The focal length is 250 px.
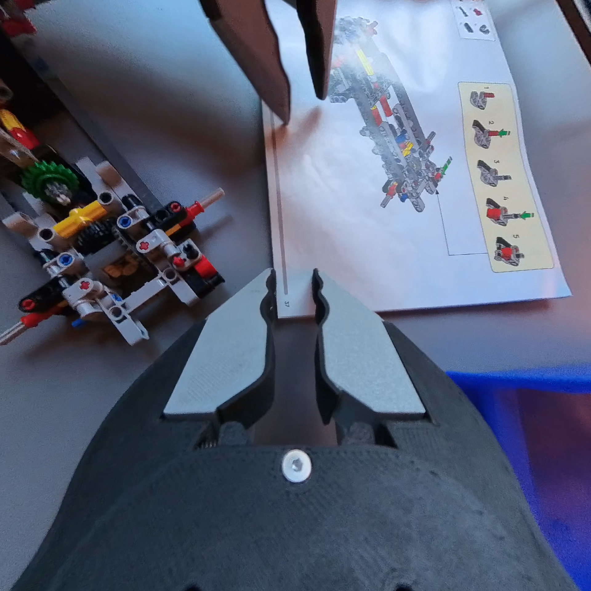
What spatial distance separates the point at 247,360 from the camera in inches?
3.07

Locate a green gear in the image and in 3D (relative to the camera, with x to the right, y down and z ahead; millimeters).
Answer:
(48,179), at (-121, -57, 121)

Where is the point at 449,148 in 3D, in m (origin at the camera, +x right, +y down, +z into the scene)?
(0.112, -0.107, 0.181)

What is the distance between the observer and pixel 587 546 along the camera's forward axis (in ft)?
0.481

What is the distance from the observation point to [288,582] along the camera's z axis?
3.7cm

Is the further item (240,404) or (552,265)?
(552,265)

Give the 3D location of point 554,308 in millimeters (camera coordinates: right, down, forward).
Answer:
(179, 9, 171)

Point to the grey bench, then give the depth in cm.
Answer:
(198, 96), 17.0 cm

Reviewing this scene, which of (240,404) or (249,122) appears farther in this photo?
(249,122)

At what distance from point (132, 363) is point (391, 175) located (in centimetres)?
20.2

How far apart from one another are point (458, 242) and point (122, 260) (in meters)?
0.210

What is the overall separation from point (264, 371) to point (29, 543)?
0.162 meters

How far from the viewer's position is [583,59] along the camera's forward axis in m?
0.214

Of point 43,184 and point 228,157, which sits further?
point 228,157

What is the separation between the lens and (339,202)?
0.542 feet

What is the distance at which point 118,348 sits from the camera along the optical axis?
0.457 ft

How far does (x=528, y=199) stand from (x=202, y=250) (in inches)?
9.17

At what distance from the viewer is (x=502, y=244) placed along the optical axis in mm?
173

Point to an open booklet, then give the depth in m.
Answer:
(351,239), 0.162 m

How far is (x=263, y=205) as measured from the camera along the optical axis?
16.2 centimetres
